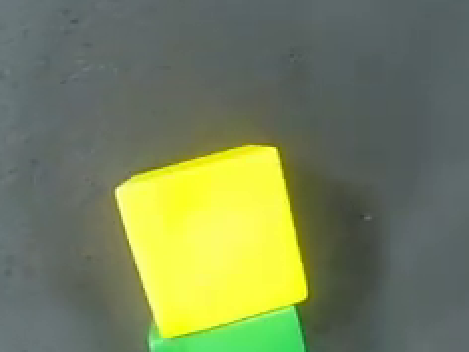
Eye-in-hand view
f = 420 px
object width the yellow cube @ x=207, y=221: 28 mm
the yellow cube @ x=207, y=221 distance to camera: 71 mm
